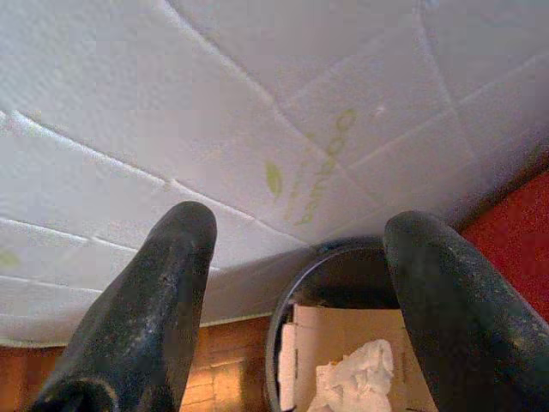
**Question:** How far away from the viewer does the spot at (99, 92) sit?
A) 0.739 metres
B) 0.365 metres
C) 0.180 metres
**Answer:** C)

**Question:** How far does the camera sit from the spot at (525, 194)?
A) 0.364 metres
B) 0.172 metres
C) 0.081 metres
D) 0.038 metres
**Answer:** A)

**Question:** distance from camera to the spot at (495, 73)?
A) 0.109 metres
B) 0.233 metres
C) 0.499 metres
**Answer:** B)

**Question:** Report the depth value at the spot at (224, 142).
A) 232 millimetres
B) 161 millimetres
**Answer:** A)

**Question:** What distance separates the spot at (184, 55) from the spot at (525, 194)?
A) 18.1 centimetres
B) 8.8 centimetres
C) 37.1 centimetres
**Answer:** C)

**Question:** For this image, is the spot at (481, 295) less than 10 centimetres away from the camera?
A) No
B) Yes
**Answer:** B)

